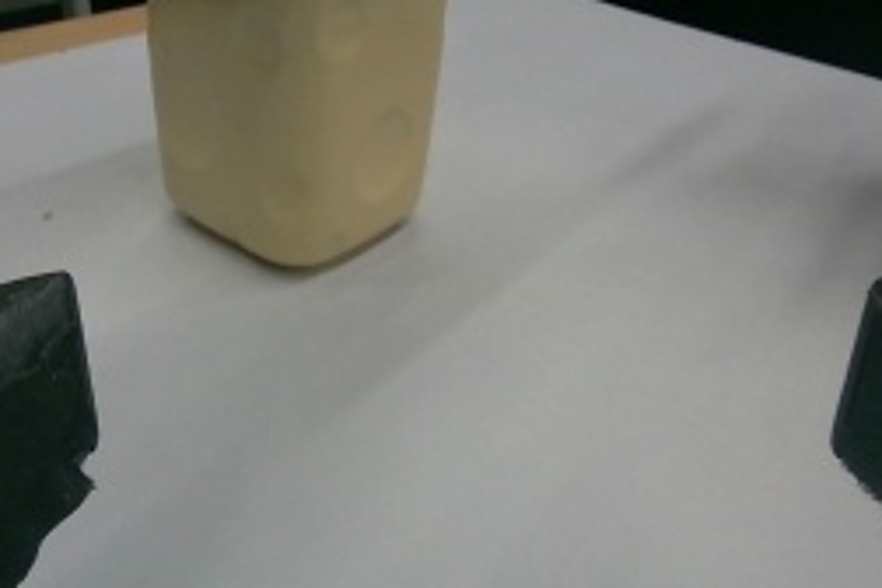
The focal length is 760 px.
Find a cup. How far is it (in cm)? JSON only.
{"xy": [295, 78], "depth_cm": 22.5}
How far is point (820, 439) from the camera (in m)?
0.24
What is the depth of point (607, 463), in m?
0.22
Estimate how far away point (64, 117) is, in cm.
35.7
